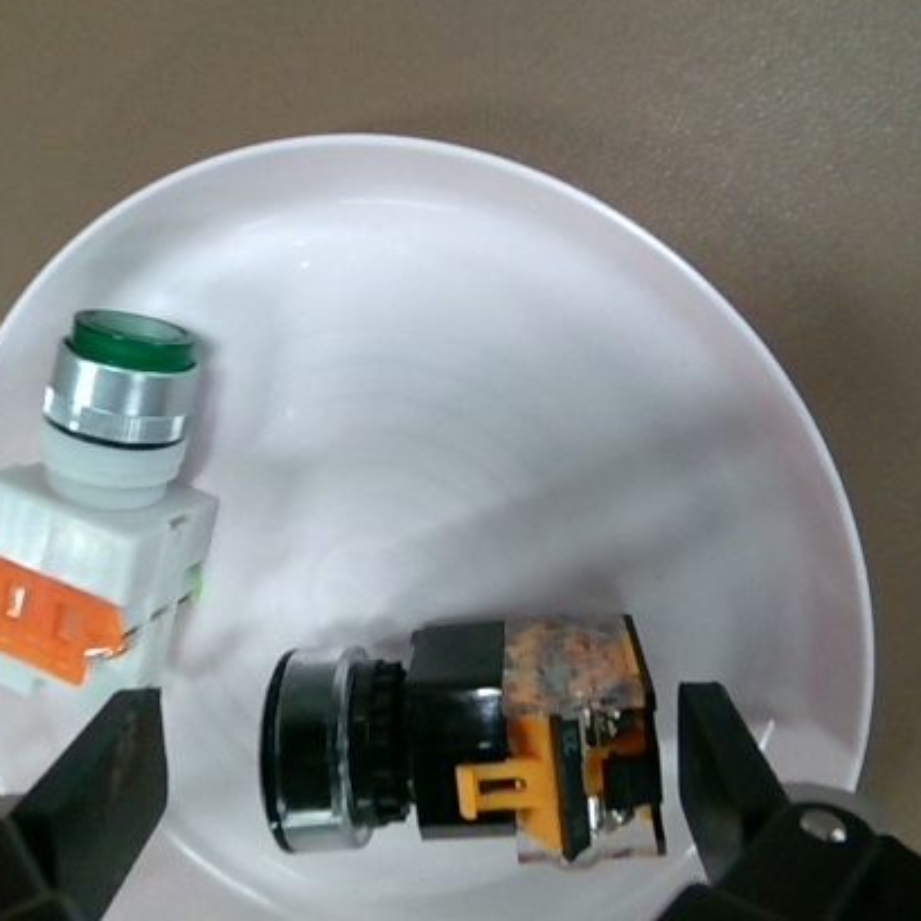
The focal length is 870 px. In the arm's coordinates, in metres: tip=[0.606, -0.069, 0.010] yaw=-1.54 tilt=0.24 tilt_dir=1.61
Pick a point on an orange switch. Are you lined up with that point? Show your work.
Orange switch: at (462, 737)
Going straight down, the gripper lands at: (420, 701)
Error right in the image ≈ 0.012 m
Error up in the image ≈ 0.002 m
Image right, in the arm's axes = (cos(yaw), sin(yaw)) = (cos(-1.54), sin(-1.54)) = (0.031, -1.000)
Image up, in the arm's axes = (-sin(yaw), cos(yaw)) = (1.000, 0.031)
Move = error right * image right + error up * image up = 0.012 * (0.031, -1.000) + 0.002 * (1.000, 0.031) = (0.002, -0.012) m
Goal = tip + move = (0.606, -0.069) + (0.002, -0.012) = (0.608, -0.081) m
Distance to move = sqrt(0.002^2 + (-0.012)^2) = 0.012 m
Lined up (within 0.02 m)? 0.012 < 0.02, so yes
